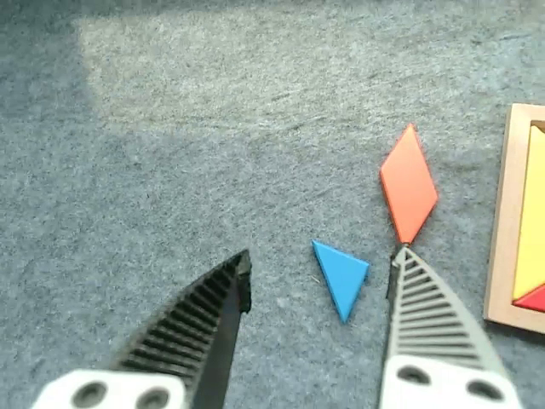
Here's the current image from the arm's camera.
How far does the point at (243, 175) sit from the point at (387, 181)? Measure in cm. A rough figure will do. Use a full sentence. A string stretched from the point at (387, 181) to the point at (243, 175) would measure 9 cm.
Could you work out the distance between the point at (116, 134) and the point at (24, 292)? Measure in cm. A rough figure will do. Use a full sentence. Measured in 3D, the distance from the point at (116, 134) to the point at (24, 292) is 12 cm.
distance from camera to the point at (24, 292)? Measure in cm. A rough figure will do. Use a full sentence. The z-distance from the camera to the point at (24, 292) is 25 cm.
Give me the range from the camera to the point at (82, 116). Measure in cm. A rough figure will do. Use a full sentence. The camera sees the point at (82, 116) at a depth of 28 cm.
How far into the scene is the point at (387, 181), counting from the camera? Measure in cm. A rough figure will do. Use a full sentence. The depth of the point at (387, 181) is 21 cm.
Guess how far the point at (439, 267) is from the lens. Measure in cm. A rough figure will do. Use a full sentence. The camera is separated from the point at (439, 267) by 20 cm.
